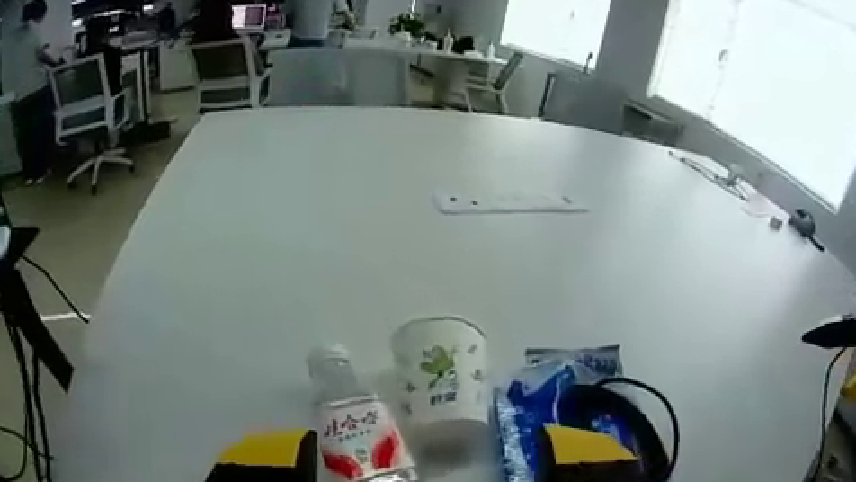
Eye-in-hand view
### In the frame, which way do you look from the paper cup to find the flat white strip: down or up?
up

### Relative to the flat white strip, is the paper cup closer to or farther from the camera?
closer

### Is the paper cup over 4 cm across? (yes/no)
yes

